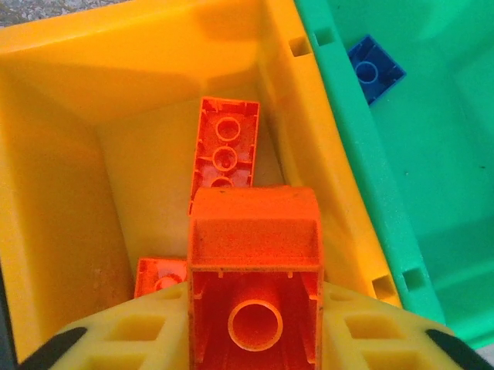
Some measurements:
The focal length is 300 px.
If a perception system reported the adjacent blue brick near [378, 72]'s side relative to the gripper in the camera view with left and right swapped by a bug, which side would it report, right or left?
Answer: left
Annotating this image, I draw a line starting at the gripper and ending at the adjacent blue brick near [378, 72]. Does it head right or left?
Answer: right
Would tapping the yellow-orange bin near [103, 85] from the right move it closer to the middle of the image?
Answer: no
